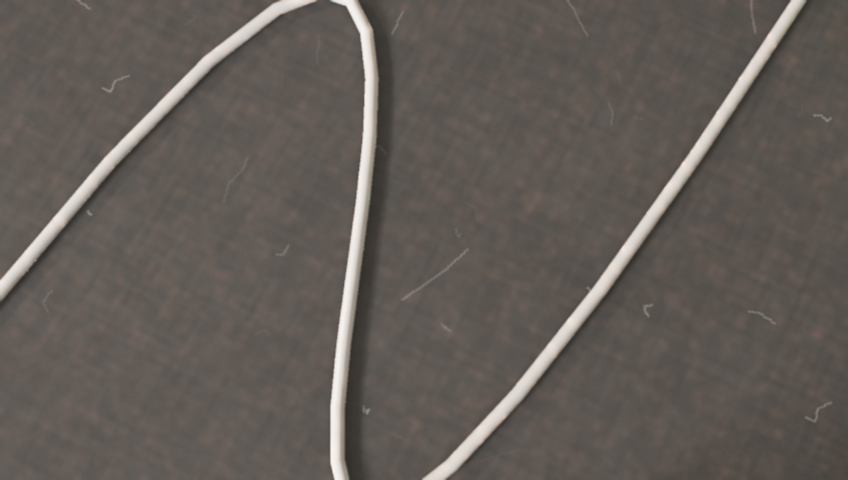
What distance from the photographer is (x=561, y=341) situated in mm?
442

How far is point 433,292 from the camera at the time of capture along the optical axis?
1.482ft

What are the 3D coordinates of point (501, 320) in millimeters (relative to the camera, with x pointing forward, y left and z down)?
(449, -25, 26)

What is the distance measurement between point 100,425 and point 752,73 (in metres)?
0.246

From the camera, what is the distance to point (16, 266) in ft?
1.470

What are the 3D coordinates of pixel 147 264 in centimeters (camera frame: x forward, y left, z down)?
(45.4, 9.0, 0.8)

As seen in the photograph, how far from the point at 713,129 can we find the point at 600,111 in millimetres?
38

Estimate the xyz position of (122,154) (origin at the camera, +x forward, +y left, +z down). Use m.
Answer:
(0.463, 0.100, -0.028)

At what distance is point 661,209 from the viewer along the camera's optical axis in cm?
45.9

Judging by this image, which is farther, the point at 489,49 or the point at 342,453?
the point at 489,49

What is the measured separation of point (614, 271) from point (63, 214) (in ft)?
0.591

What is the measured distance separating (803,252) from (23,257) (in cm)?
25.4

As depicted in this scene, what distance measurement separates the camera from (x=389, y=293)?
45.1 cm

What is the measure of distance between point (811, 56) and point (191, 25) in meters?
0.216

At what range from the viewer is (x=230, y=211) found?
461 millimetres

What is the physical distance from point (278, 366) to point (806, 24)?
0.719ft

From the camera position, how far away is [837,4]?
1.613ft

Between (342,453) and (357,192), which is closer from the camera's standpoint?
(342,453)

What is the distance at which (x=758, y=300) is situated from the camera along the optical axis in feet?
1.485

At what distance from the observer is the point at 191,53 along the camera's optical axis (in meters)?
0.481
